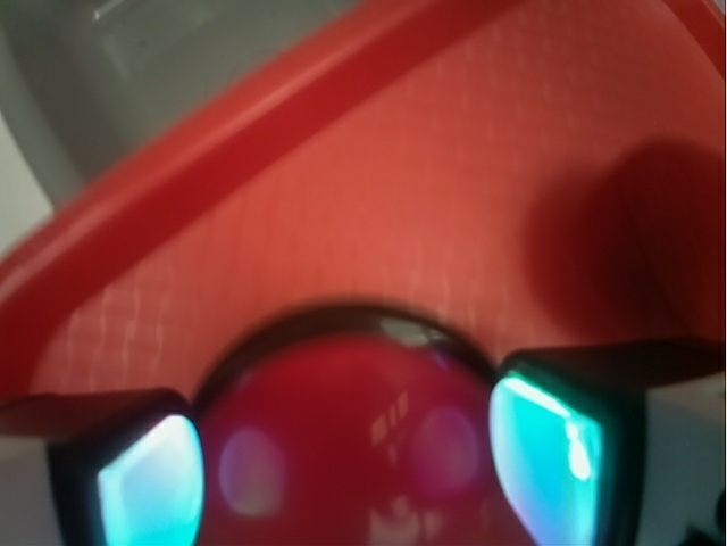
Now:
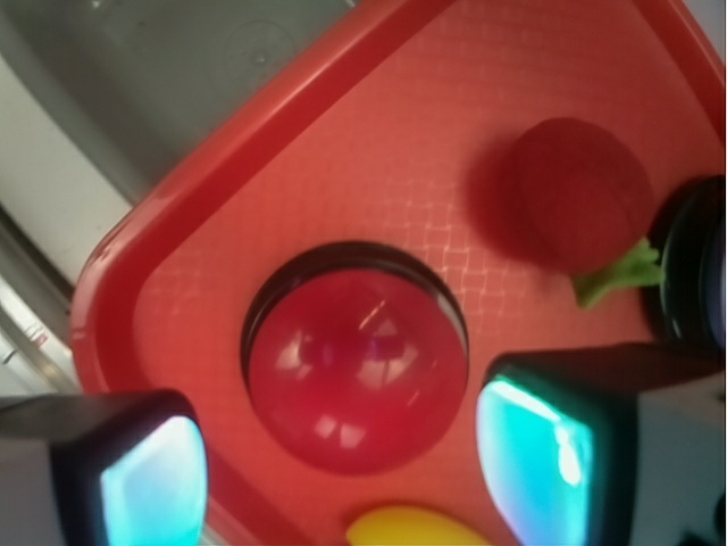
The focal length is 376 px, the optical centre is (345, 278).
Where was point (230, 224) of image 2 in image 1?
[188, 260]
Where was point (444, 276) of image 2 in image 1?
hidden
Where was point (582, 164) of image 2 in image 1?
moved
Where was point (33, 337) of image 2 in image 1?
out of view
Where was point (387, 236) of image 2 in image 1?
[416, 296]
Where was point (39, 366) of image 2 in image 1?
out of view
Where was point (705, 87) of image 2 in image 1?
out of view
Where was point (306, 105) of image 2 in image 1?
[315, 104]
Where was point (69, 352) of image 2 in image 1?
out of view
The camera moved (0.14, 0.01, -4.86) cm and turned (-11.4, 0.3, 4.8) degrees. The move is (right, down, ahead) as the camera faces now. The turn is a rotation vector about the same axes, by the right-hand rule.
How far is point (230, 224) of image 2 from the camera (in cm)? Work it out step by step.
In image 1: (188, 260)
Lens distortion: small
Without the rotation = (188, 260) rotated by (11.4, -0.3, -4.8) degrees = (177, 197)
Shift in x = 177 - 230 = -53 px
Pixels from centre = 177 - 345 = -168 px
Depth = (focal length * move right - pixels from centre * move ahead) / shift = (376 * 0.14 - (-168) * (-4.86)) / (-53) = (52.64 - 816.48) / (-53) = -763.84 / (-53) = 14.4 cm
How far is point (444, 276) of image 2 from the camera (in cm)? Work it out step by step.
In image 1: hidden, so can't triangulate
Depth: about 14.9 cm
